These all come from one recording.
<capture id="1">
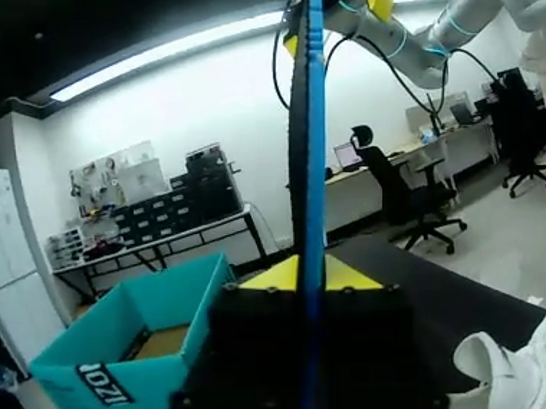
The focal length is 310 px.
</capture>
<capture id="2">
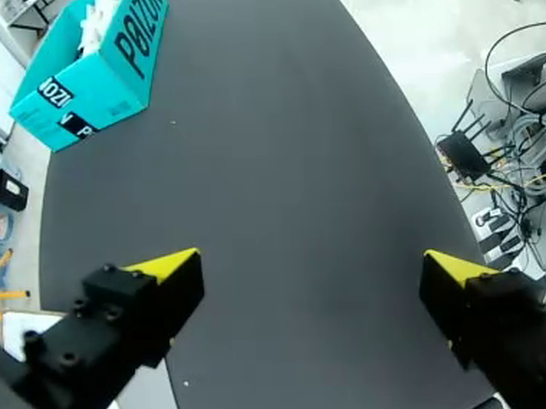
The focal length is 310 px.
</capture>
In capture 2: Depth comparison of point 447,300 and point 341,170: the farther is point 341,170.
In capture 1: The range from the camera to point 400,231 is 9 ft.
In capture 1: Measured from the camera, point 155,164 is 9 ft away.
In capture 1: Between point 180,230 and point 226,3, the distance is 8 ft.
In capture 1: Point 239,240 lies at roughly 11 ft from the camera.
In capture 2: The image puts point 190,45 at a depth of 2 ft.
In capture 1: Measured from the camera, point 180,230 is 9 ft away.
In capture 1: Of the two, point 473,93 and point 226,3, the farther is point 473,93.
